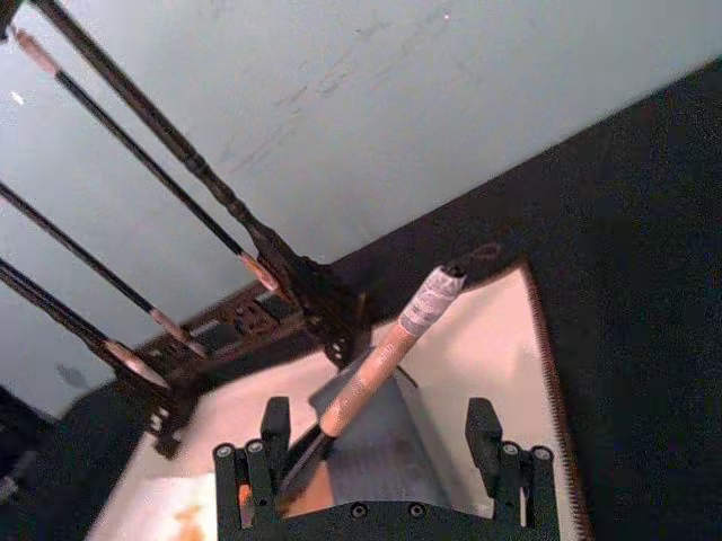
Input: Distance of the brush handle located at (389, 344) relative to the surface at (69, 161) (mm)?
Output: Around 514 mm, point to point.
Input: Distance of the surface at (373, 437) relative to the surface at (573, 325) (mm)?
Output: Around 139 mm, point to point.
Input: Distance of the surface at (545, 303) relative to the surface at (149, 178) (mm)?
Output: Around 459 mm, point to point.
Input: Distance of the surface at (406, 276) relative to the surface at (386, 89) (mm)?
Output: Around 179 mm, point to point.
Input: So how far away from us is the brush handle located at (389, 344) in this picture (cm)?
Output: Maybe 20.3 cm.
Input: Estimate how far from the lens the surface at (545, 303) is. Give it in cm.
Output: Estimated at 29.7 cm.
